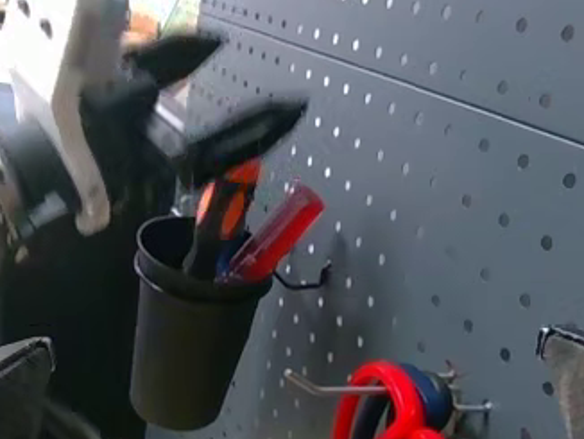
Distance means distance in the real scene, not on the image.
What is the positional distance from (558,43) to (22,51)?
194 mm

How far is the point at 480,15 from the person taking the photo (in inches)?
11.99

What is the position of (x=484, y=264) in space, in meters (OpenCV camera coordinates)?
(0.076, 0.018, 0.288)

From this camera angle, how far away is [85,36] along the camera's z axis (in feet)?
0.82

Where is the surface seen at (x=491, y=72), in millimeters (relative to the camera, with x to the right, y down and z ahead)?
(78, -57, 295)

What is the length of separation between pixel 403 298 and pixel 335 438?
0.07 m

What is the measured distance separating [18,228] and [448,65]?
19.5 centimetres

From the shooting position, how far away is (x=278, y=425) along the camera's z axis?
45.5 centimetres

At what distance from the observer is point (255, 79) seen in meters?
0.52

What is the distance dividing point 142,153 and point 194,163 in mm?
23

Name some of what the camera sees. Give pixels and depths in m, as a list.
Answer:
- black cup (187,337): 0.406 m

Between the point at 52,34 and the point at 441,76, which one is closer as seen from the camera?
the point at 52,34

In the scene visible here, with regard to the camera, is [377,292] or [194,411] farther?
[194,411]

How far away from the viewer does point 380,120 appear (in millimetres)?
364

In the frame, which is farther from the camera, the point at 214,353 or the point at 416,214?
the point at 214,353

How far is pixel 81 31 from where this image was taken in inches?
9.77

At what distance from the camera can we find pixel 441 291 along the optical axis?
31.0 cm

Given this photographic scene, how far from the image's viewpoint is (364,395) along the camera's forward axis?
303mm
